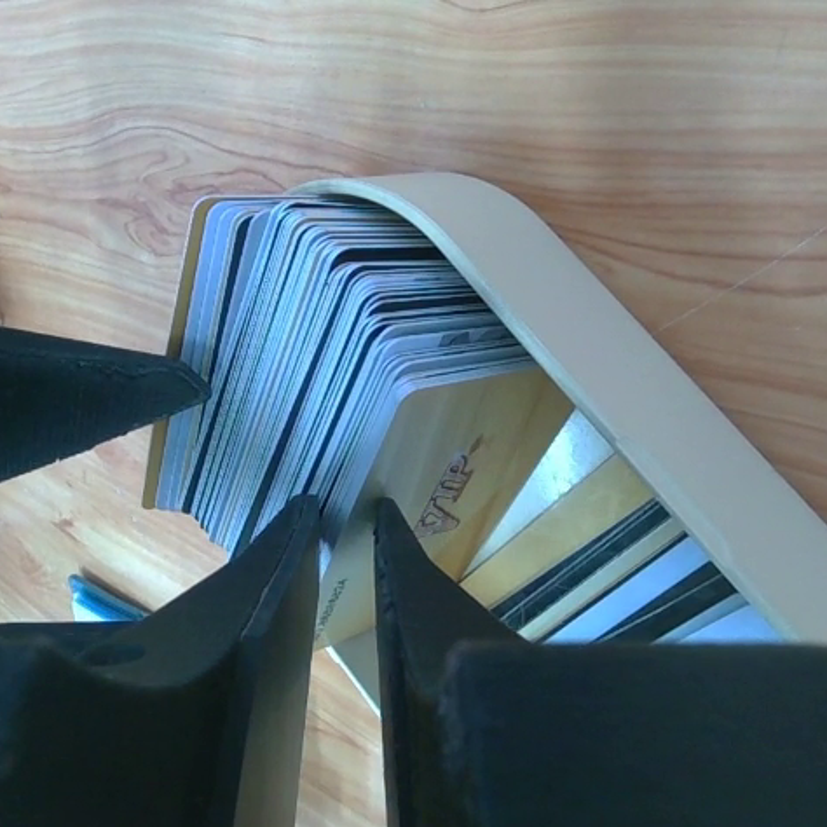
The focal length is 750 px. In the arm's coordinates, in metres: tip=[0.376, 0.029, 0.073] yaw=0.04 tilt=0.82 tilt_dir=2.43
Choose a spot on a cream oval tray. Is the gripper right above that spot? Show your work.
Cream oval tray: at (813, 592)
Going straight down, the gripper lands at: (487, 433)
Gap right in the picture ≈ 0.079 m
Gap up in the picture ≈ 0.000 m
Picture right, in the arm's axes = (cos(yaw), sin(yaw)) = (cos(0.04), sin(0.04)) = (0.999, 0.040)
Picture up, in the arm's axes = (-sin(yaw), cos(yaw)) = (-0.040, 0.999)
Move = gap right × picture right + gap up × picture up = 0.079 × (0.999, 0.040) + 0.000 × (-0.040, 0.999) = (0.079, 0.003) m
Goal = tip + move = (0.376, 0.029) + (0.079, 0.003) = (0.455, 0.032) m
Distance to move = √(0.079² + 0.003²) = 0.079 m
Lined up (within 0.02 m)? 0.079 ≥ 0.02, so no
